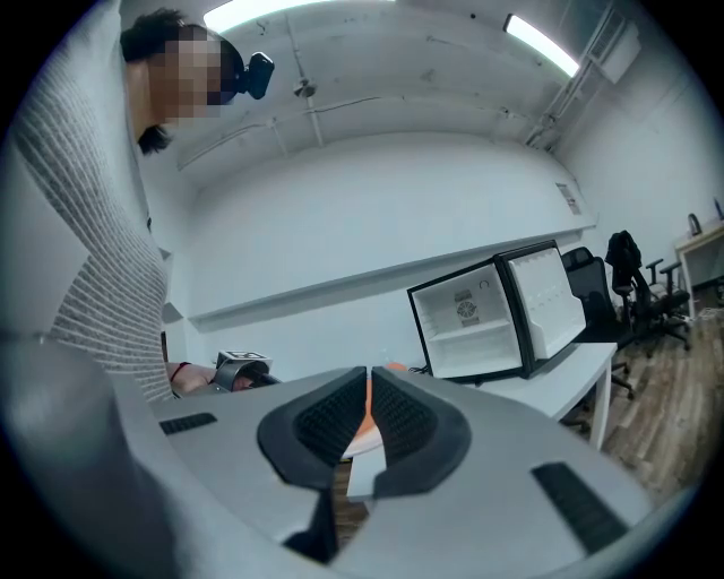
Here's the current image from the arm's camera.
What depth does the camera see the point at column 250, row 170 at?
152.1 centimeters
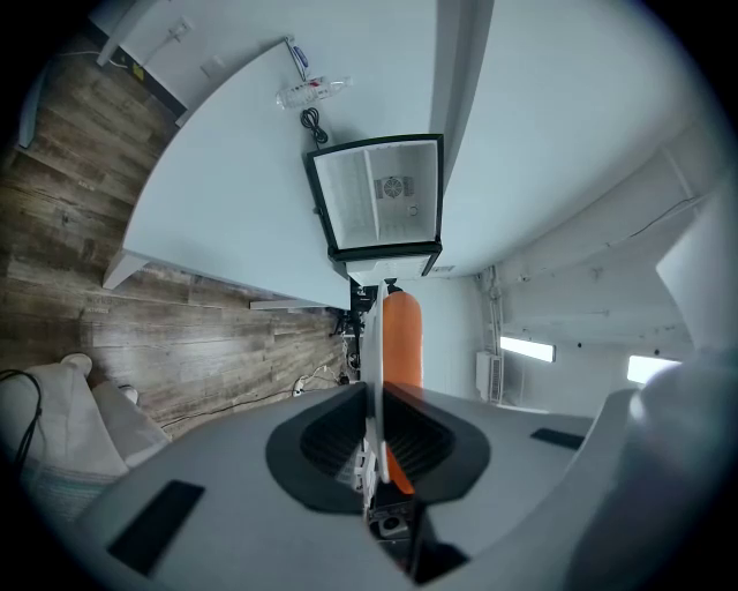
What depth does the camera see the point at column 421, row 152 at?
57.3 centimeters
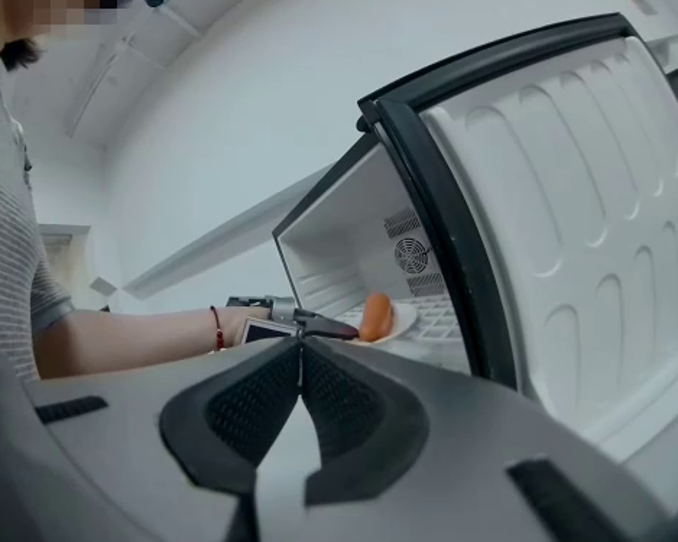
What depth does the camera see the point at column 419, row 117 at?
14.8 centimeters
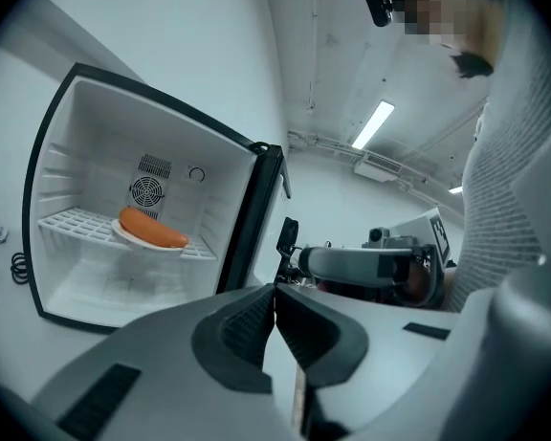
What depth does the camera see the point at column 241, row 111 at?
114.0 centimeters
